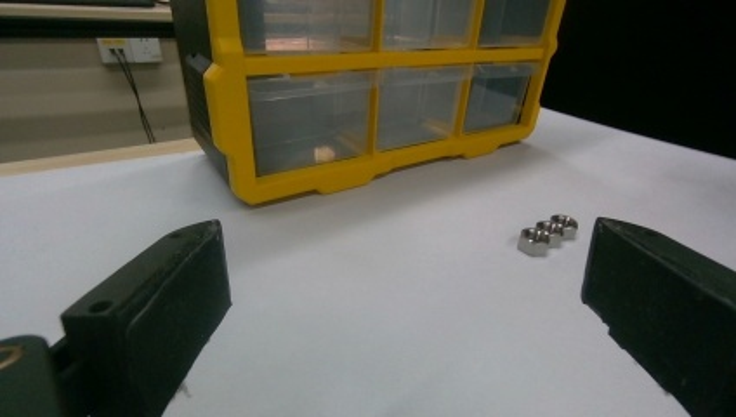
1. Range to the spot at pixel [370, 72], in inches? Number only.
12.9
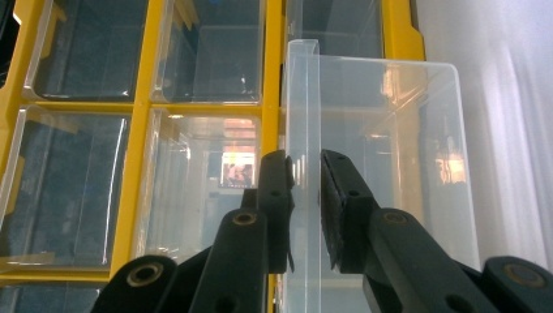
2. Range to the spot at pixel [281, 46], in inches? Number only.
8.5
